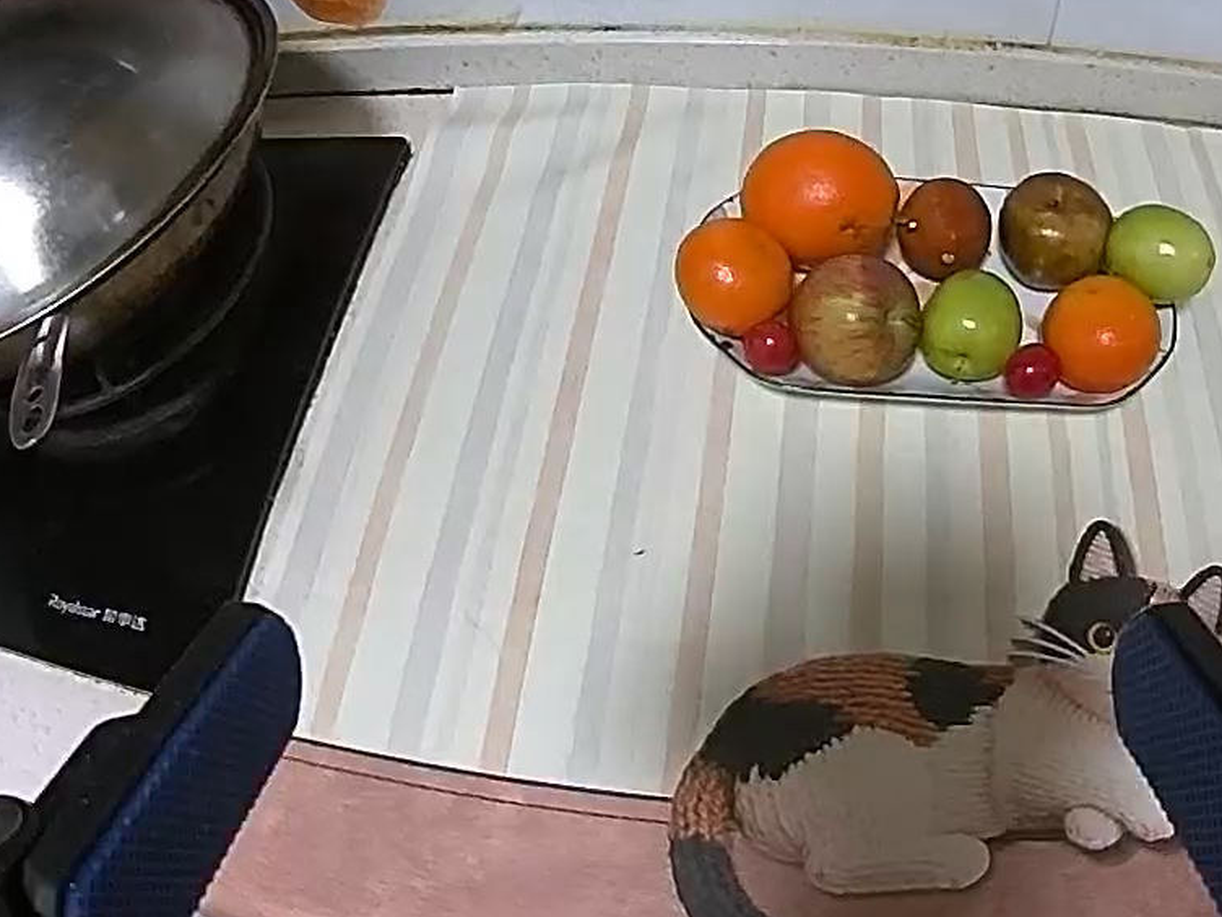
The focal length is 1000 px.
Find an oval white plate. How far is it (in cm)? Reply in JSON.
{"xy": [1162, 358], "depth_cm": 51.4}
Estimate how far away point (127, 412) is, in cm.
50.0
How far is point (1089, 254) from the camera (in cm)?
51.5
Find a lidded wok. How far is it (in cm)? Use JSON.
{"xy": [38, 176], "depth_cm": 40.0}
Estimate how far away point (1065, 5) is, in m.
0.621
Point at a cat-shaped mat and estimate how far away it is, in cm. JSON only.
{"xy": [940, 761], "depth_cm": 40.0}
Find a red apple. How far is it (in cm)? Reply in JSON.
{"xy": [853, 317], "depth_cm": 47.8}
